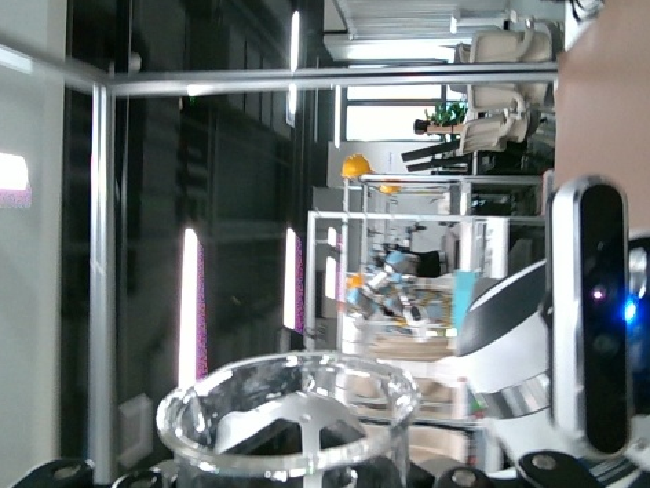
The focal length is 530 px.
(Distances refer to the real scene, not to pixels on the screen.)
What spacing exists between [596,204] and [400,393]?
10.7cm

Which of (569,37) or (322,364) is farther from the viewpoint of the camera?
(569,37)

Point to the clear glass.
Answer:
(288, 450)

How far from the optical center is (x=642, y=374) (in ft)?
0.625

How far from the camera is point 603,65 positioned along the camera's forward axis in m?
0.866

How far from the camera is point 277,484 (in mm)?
95

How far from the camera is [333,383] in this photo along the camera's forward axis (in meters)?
0.134

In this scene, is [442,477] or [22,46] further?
[22,46]

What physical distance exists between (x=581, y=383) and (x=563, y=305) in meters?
0.027

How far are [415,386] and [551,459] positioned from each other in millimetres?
30

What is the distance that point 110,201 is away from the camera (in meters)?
1.429

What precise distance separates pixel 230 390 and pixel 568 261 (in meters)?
0.124

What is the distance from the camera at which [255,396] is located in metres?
0.131

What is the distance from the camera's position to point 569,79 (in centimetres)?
108.7

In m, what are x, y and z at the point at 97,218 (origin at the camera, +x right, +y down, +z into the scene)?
(-0.594, -0.067, 1.416)

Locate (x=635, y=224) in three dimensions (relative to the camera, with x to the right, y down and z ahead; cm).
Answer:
(43.1, -2.8, 71.6)

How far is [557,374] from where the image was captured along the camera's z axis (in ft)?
0.624

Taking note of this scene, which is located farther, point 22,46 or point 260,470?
point 22,46
